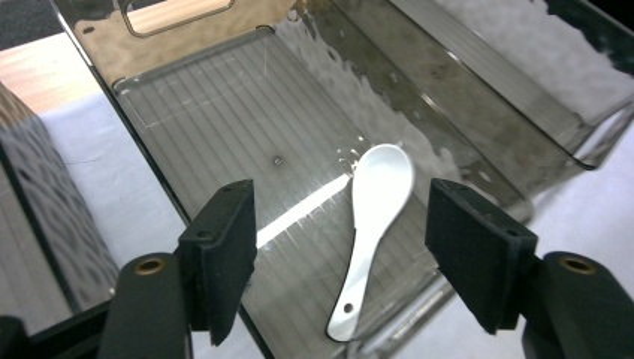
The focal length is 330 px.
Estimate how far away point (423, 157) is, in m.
0.226
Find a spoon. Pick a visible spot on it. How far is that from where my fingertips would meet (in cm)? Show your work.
Where the fingertips would meet: at (344, 201), depth ≈ 11.4 cm
Spoon: at (383, 174), depth ≈ 23.2 cm
Forward = object depth - fingertip depth = 23.2 - 11.4 = 11.8 cm
Right of the fingertips ≈ 3.8 cm
Down from the fingertips ≈ -1.1 cm
Distance = √(forward² + right² + down²) = √(11.8² + 3.8² + (-1.1)²) = 12.4 cm
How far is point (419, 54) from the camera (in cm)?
23.3
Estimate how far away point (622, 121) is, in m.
0.222
